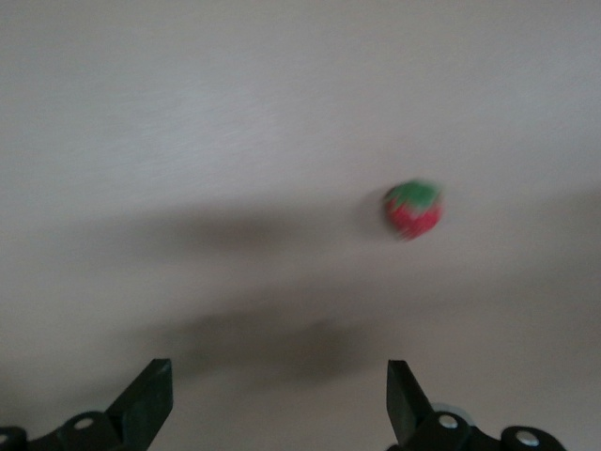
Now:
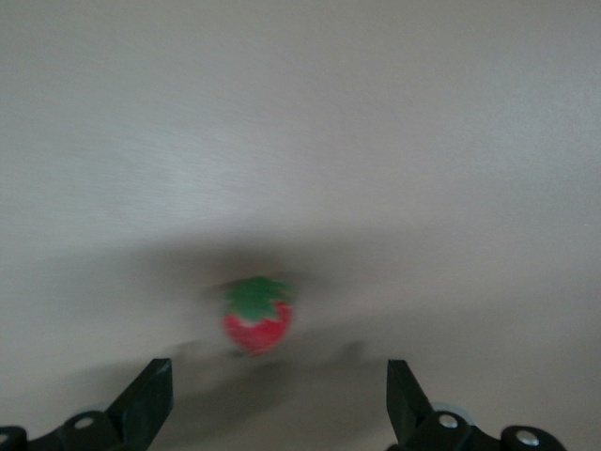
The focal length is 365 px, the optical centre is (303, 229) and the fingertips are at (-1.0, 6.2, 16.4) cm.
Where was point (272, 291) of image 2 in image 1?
[431, 191]
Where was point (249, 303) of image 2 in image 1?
[416, 196]
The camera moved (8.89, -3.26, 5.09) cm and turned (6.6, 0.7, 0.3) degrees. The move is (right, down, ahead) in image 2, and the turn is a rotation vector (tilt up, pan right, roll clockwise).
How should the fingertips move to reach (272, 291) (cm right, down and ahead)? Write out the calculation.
In image 1: (431, 191)
Lens distortion: small
With the camera's turn undone = (431, 191) rotated by (-6.6, -0.7, -0.3) degrees = (425, 233)
Disparity in x = 425 - 272 = 153 px
Pixels from centre = 425 - 303 = 122 px
Depth = (focal length * move right - pixels from centre * move ahead) / disparity = (365 * 8.89 - 122 * 5.09) / 153 = (3244.85 - 620.98) / 153 = 2623.87 / 153 = 17.1 cm
Right of the camera = (x - centre x) * depth / focal length = (272 - 303) * 17.1 / 365 = -1.5 cm
Down from the camera = (y - centre y) * depth / focal length = (291 - 229) * 17.1 / 365 = 2.9 cm
From the fingertips = (right, down, depth) - fingertips = (-1.5, 2.9, 17.1) - (-1.0, 6.2, 16.4) = (-0.5, -3.3, 0.7) cm
Is that point where the fingertips would close? no
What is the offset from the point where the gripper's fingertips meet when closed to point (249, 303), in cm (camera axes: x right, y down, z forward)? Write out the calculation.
In image 1: (416, 196)
Lens distortion: small
With the camera's turn undone = (416, 196) rotated by (-6.6, -0.7, -0.3) degrees = (411, 238)
Disparity in x = 411 - 249 = 162 px
Pixels from centre = 411 - 303 = 108 px
Depth = (focal length * move right - pixels from centre * move ahead) / disparity = (365 * 8.89 - 108 * 5.09) / 162 = (3244.85 - 549.72) / 162 = 2695.13 / 162 = 16.6 cm
Right of the camera = (x - centre x) * depth / focal length = (249 - 303) * 16.6 / 365 = -2.5 cm
Down from the camera = (y - centre y) * depth / focal length = (303 - 229) * 16.6 / 365 = 3.4 cm
From the fingertips = (right, down, depth) - fingertips = (-2.5, 3.4, 16.6) - (-1.0, 6.2, 16.4) = (-1.5, -2.8, 0.2) cm
Is that point where the fingertips would close? no
